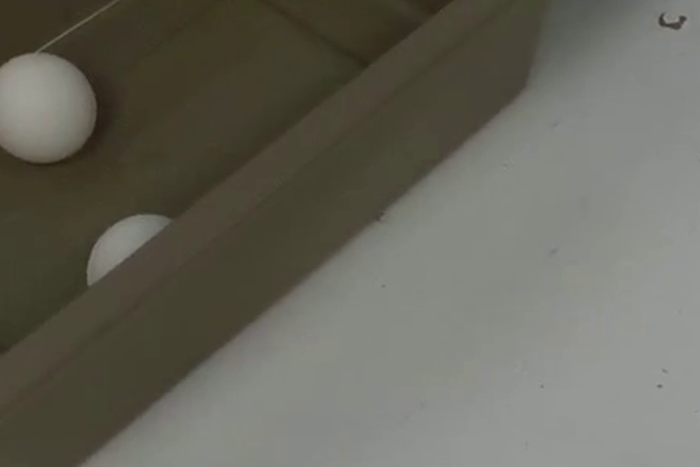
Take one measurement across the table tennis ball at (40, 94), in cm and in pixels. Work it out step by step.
Physical size ≈ 4.0 cm
Endpoints: (40, 54), (40, 163)
Apparent size = 163 − 54 = 109 px
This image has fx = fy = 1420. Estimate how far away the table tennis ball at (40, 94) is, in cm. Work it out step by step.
Depth = focal length × physical size ÷ apparent size = 1420 × 4.0 ÷ 109 = 52.1 cm
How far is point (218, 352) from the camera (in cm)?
47.2
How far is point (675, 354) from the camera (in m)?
0.459
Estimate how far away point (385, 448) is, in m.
0.443
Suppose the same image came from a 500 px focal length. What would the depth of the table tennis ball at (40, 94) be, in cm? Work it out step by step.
Depth = focal length × physical size ÷ apparent size = 500 × 4.0 ÷ 109 = 18.3 cm
